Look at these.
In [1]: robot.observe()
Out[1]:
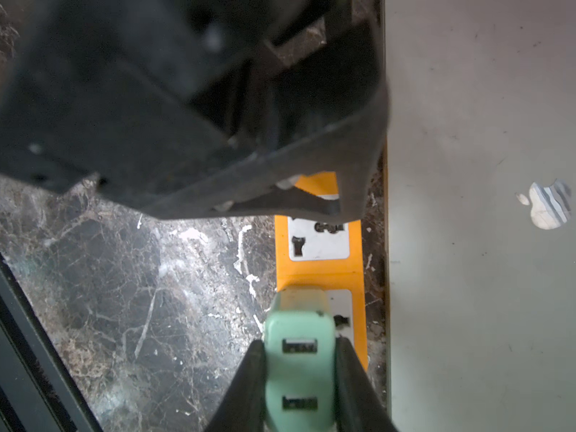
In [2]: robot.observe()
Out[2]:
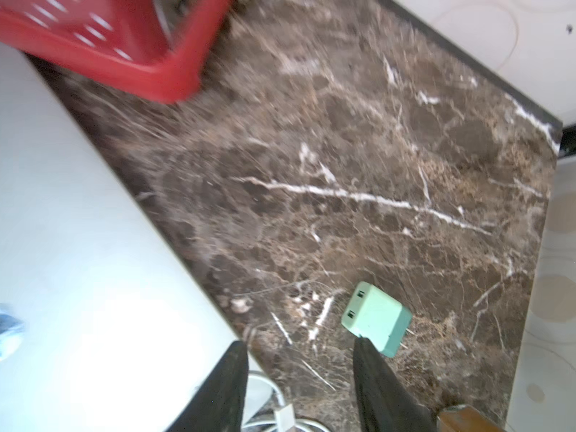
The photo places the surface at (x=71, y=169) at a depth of 0.172 meters.
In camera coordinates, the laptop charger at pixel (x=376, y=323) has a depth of 0.196 meters.
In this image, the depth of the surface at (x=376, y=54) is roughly 0.244 meters.
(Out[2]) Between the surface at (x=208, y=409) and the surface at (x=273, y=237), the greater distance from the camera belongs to the surface at (x=273, y=237).
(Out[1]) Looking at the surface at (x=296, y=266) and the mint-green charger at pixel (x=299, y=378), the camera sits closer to the mint-green charger at pixel (x=299, y=378).
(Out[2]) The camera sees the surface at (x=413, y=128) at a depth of 0.246 meters.
